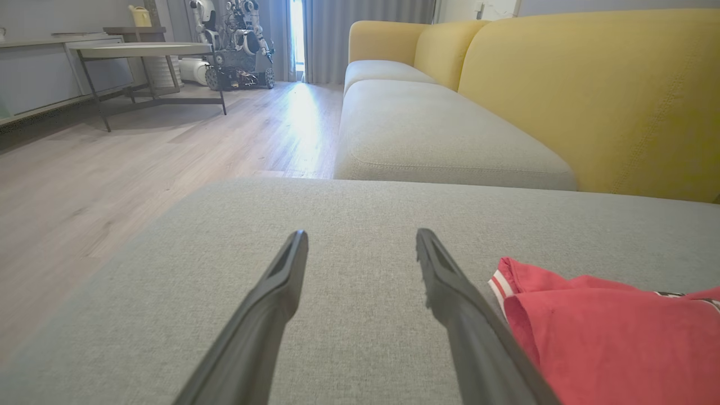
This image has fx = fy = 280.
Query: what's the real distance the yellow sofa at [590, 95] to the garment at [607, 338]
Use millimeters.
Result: Somewhere around 724 mm.
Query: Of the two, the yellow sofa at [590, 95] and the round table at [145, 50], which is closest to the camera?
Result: The yellow sofa is in front.
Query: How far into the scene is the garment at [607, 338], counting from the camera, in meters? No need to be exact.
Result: Roughly 0.17 m from the viewpoint.
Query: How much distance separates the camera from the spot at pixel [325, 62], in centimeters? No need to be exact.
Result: The spot at pixel [325, 62] sits about 337 cm away.
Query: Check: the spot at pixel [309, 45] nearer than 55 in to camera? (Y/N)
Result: N.
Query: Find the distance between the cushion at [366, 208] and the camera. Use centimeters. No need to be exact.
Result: Around 36 cm.
